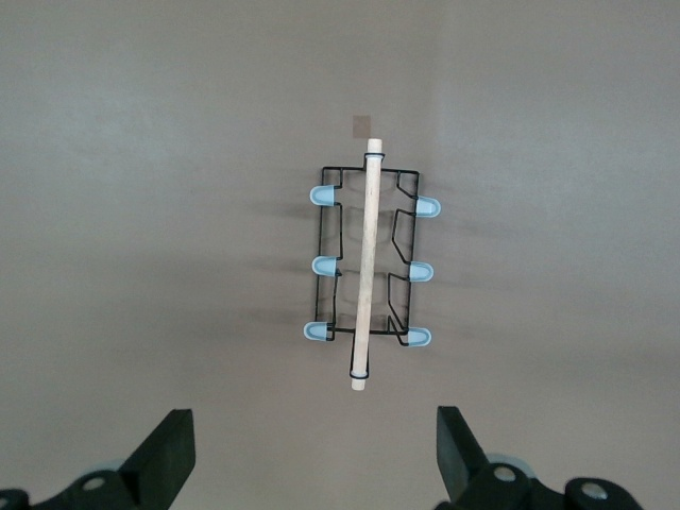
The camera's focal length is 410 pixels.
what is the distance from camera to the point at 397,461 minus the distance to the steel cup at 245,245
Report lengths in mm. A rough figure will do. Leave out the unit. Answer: not in view
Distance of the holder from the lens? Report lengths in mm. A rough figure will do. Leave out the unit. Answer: 525
